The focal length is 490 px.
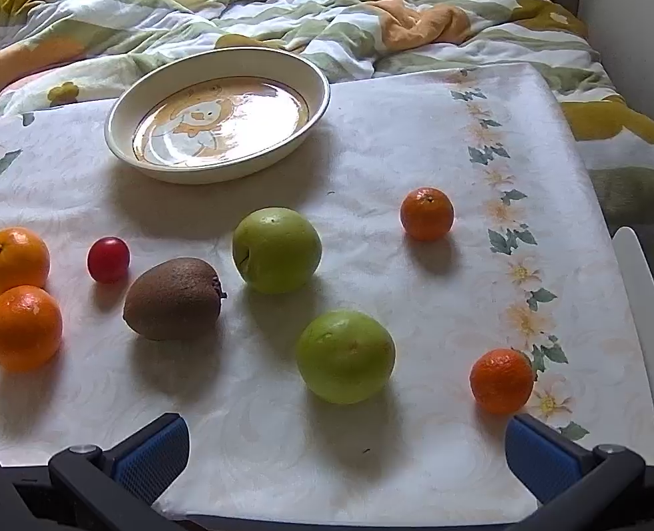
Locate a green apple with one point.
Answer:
[345,355]

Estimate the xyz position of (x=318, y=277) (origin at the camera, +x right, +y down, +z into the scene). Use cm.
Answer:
(-0.5, 0.8, 32.7)

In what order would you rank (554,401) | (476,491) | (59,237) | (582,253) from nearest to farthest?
(476,491), (554,401), (582,253), (59,237)

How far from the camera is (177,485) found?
0.24 metres

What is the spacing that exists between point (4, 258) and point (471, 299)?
31.9 centimetres

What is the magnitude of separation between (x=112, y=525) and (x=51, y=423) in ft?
0.82

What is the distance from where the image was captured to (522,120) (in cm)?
43.3

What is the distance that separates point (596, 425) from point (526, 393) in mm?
54

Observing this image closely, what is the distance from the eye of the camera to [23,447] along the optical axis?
9.88 inches

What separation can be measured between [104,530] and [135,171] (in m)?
0.39

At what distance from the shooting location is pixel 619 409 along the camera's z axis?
25.0 centimetres

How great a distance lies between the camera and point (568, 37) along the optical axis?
91.5cm

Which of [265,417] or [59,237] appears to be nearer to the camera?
[265,417]

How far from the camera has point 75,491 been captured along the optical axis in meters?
0.07

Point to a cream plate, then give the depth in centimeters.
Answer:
(319, 85), 42.4 centimeters

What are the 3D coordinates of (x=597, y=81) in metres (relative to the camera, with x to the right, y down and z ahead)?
(0.514, -0.365, 0.810)

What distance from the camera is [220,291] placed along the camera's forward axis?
0.30 meters

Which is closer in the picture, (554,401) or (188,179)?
(554,401)

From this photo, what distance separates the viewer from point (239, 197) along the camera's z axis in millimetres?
376

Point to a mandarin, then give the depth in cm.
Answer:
(500, 379), 24.9 cm
